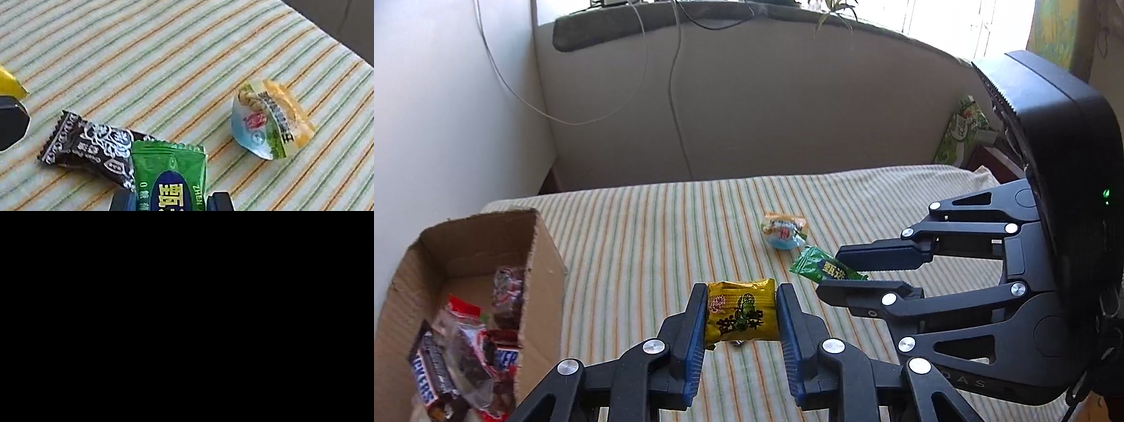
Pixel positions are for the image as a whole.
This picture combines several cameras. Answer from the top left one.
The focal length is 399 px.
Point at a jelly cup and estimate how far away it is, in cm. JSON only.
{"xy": [271, 128], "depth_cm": 17.3}
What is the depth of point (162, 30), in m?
0.225
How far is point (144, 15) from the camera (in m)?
0.230
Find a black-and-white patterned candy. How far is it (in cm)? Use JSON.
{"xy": [94, 148], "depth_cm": 16.8}
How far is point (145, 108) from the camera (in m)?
0.194
